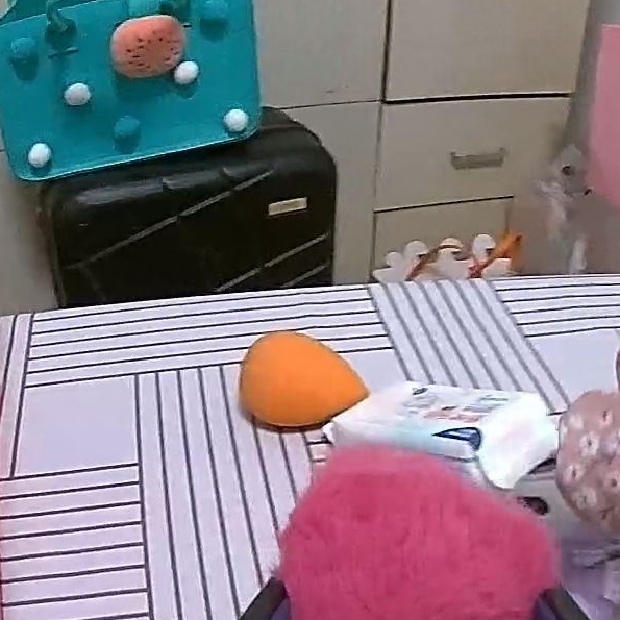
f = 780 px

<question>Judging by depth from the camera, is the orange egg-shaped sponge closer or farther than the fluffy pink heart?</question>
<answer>Farther.</answer>
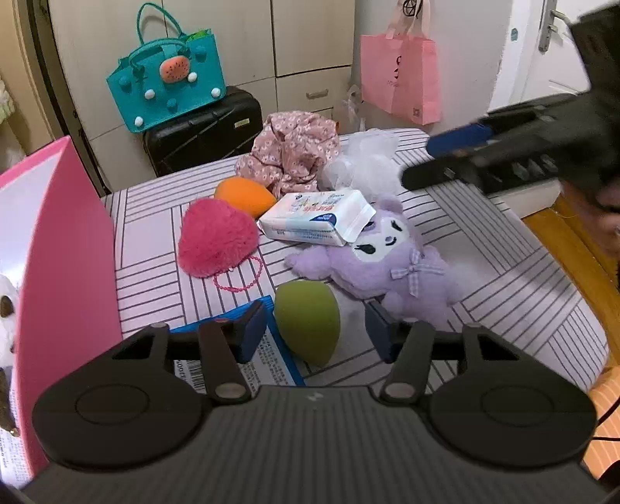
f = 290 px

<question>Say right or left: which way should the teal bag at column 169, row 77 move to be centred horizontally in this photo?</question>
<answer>Right.</answer>
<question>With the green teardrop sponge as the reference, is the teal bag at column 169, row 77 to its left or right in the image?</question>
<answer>Left.</answer>
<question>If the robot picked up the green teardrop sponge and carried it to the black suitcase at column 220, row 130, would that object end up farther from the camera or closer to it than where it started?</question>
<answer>Farther.</answer>
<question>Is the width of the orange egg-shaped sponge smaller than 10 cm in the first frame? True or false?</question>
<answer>True.</answer>
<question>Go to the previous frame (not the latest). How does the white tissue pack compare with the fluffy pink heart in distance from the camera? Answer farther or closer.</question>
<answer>Farther.</answer>
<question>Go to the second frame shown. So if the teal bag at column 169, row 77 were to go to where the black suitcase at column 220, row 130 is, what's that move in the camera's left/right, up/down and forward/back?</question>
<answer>Right by 9.2 cm; down by 8.9 cm; forward by 17.4 cm.</answer>
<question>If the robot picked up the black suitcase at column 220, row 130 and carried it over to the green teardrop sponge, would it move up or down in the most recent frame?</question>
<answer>Down.</answer>
